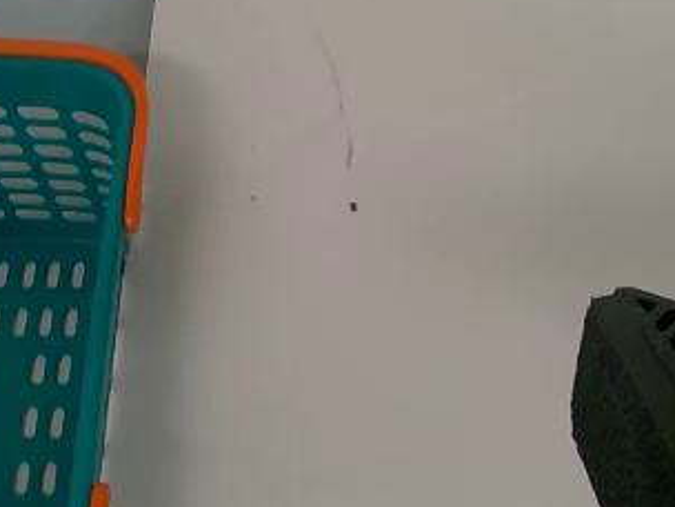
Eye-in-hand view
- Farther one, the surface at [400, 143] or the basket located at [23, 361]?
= basket located at [23, 361]
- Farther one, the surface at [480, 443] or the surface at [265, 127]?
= surface at [265, 127]
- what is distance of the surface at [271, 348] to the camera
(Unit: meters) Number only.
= 0.464
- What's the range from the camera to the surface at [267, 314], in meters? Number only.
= 0.472
